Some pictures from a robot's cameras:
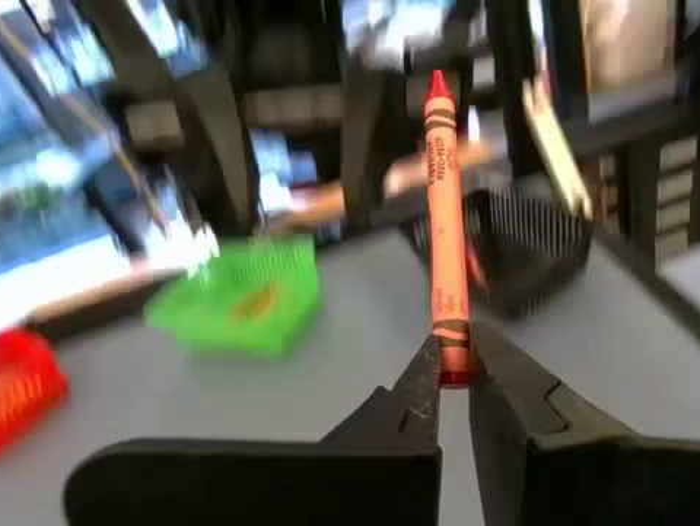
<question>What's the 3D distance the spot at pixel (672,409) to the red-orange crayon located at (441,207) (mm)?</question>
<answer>about 256 millimeters</answer>
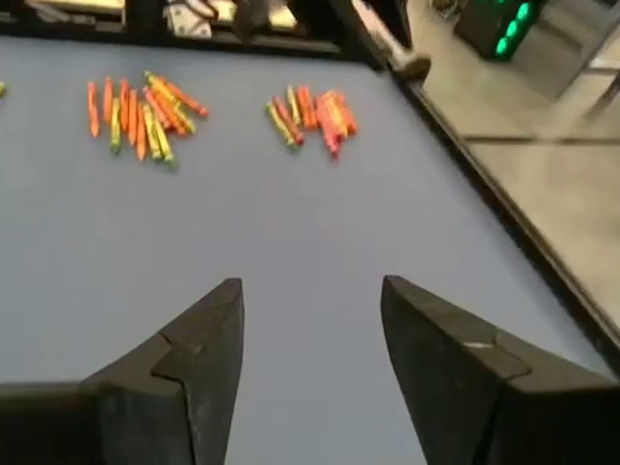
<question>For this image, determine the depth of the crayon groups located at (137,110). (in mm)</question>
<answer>about 443 millimeters</answer>
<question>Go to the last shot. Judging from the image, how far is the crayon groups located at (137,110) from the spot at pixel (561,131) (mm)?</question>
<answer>about 2954 millimeters</answer>
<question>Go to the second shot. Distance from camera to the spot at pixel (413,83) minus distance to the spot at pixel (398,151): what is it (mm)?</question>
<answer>about 108 millimeters</answer>
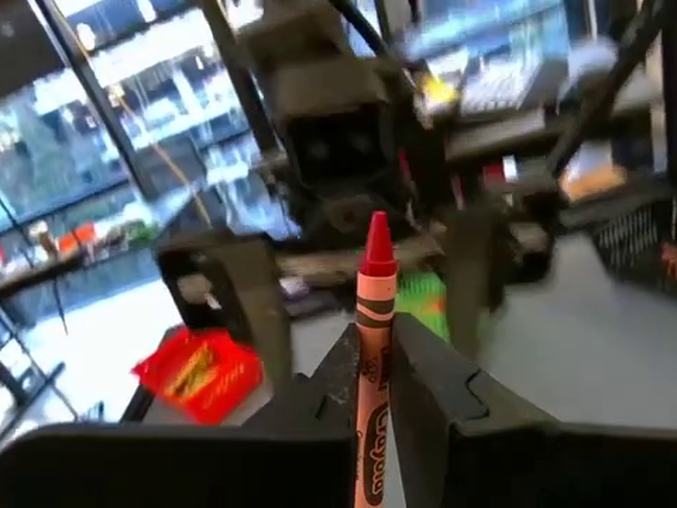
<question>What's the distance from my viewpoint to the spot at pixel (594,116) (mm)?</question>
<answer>about 529 millimeters</answer>
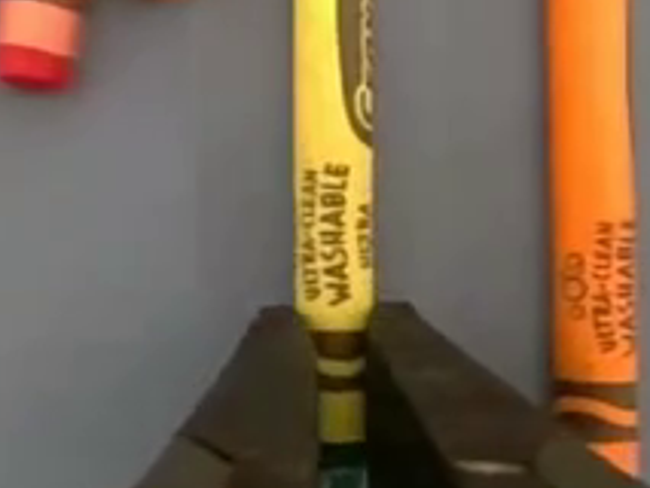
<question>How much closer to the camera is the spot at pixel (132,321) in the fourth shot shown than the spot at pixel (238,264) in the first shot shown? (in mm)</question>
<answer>443 millimeters</answer>
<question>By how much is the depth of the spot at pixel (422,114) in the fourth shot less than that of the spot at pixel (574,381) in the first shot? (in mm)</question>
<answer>202 millimeters</answer>
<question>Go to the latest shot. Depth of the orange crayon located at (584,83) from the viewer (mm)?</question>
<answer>about 105 millimeters</answer>
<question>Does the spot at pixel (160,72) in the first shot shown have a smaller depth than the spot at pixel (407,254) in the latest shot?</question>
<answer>no</answer>
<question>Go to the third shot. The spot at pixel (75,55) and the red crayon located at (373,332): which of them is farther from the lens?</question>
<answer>the spot at pixel (75,55)</answer>
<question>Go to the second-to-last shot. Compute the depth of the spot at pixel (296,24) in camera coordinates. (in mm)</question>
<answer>about 228 millimeters</answer>
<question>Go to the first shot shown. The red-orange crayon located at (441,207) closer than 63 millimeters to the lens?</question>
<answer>no</answer>
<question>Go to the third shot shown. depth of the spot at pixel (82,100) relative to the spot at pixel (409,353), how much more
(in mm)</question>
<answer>about 2882 millimeters</answer>
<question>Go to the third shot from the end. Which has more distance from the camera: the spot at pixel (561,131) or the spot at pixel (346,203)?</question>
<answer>the spot at pixel (561,131)</answer>
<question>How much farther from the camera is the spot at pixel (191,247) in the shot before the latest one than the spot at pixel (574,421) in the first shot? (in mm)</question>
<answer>141 millimeters</answer>
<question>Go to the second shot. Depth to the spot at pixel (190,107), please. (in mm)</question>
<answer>about 477 millimeters</answer>
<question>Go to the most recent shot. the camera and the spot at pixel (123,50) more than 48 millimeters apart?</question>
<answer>yes</answer>
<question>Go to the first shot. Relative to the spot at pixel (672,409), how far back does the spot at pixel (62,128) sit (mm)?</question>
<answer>about 2754 millimeters</answer>
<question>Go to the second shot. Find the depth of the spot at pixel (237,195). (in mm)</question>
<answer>about 407 millimeters</answer>
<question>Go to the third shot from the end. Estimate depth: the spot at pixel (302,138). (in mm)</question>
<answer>about 486 millimeters</answer>
